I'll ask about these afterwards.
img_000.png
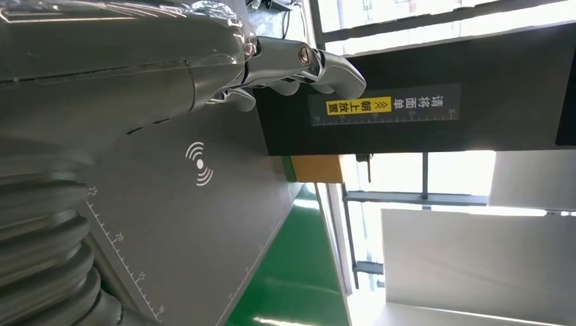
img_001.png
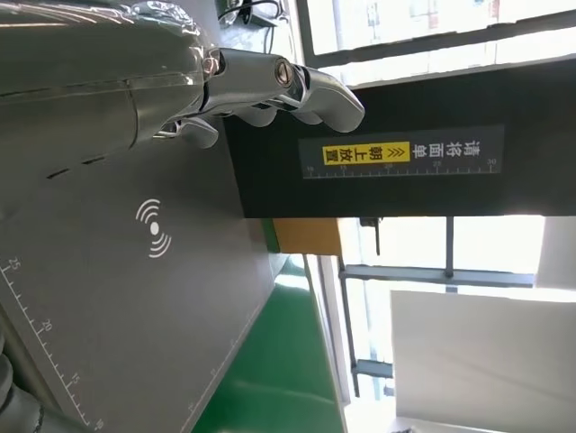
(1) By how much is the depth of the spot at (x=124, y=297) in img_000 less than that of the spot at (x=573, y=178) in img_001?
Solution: 8.8 cm
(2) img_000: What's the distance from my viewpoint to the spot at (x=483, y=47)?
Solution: 27.5 cm
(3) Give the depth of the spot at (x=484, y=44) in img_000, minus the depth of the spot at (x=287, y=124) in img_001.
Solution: -8.7 cm
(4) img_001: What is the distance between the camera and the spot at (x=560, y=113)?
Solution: 29.2 cm
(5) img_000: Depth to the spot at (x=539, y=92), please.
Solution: 27.5 cm
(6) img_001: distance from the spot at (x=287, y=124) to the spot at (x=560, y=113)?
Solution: 20.8 cm
